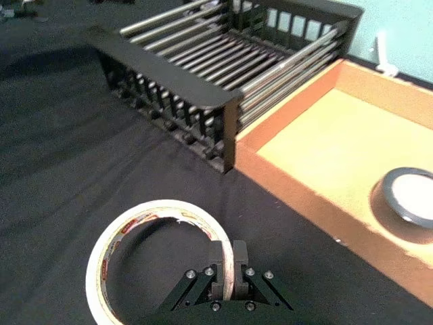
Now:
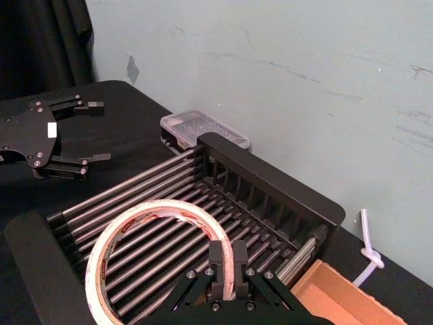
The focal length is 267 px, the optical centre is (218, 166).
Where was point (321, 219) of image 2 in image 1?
[340, 17]
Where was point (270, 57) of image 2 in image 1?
out of view
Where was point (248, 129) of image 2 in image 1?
out of view
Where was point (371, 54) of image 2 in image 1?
out of view
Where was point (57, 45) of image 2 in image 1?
out of view
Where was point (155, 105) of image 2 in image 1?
out of view
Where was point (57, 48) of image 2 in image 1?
out of view
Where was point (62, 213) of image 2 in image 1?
[118, 32]
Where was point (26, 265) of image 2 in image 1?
[105, 48]
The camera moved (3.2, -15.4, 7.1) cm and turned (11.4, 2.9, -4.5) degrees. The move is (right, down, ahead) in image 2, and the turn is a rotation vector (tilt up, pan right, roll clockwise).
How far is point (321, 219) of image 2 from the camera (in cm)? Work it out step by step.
Match in image 1: (340, 17)
Lens distortion: small
With the camera's turn undone = (340, 17) rotated by (-11.4, -2.9, 4.5) degrees = (323, 91)
Shift in y = 91 - 219 = -128 px
Pixels from centre = 91 - 166 = -75 px
Depth = (focal length * move down - pixels from centre * move ahead) / shift = (267 * (-15.4) - (-75) * 7.1) / (-128) = (-4111.8 - (-532.5)) / (-128) = -3579.3 / (-128) = 28.0 cm
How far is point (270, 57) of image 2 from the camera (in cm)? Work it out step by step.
Match in image 1: out of view, so can't triangulate
Estimated depth ≈ 36.7 cm
